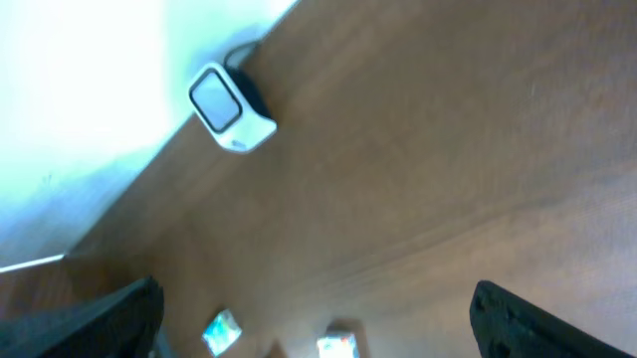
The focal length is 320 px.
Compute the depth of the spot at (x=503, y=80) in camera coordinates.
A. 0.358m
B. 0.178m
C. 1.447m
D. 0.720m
A
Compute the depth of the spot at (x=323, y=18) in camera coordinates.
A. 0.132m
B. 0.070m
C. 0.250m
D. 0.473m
D
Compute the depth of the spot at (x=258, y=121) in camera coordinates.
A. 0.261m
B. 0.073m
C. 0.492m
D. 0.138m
C
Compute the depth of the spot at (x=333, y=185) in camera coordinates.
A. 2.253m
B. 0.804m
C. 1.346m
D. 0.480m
D
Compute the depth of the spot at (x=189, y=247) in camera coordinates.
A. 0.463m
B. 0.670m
B
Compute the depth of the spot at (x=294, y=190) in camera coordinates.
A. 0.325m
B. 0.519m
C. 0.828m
B
